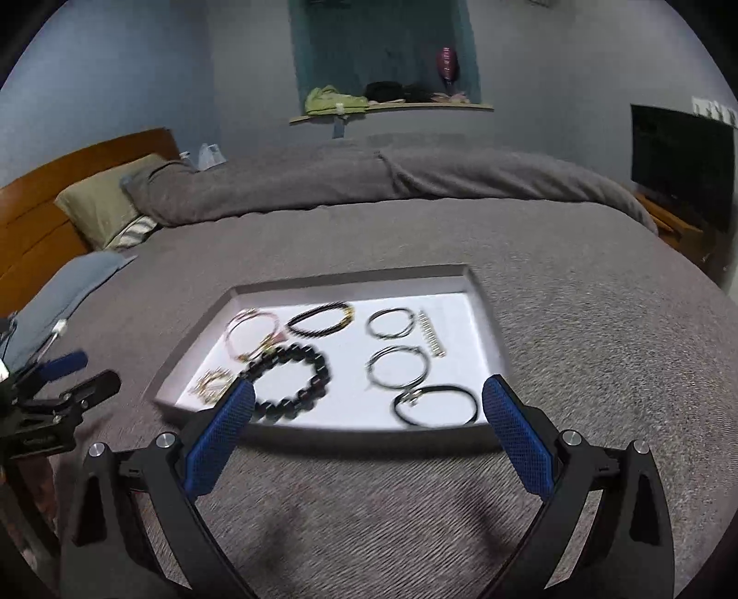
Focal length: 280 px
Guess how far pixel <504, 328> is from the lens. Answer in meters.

Approximately 0.248m.

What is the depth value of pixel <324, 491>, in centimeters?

I'd estimate 14.7cm.

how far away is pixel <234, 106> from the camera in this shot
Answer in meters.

1.805m or so.

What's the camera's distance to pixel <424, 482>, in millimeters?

Its depth is about 144mm.

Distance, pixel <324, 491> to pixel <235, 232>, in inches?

It comes to 25.5in.

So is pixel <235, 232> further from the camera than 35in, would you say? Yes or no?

No.

